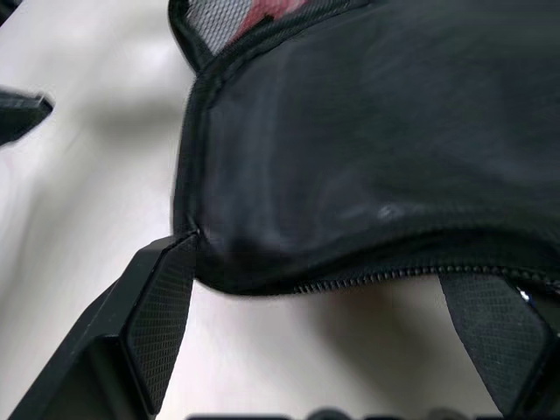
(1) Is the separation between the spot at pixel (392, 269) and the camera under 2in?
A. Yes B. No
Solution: B
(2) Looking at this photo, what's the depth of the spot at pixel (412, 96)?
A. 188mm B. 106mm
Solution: B
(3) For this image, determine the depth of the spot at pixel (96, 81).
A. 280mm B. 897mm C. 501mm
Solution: A
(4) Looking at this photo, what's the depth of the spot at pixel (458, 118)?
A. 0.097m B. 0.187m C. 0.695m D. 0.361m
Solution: A
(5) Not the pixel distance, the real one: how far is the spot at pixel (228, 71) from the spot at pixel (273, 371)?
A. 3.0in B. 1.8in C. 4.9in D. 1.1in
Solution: C
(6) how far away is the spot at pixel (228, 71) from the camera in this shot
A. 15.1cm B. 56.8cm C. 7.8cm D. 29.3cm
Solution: A
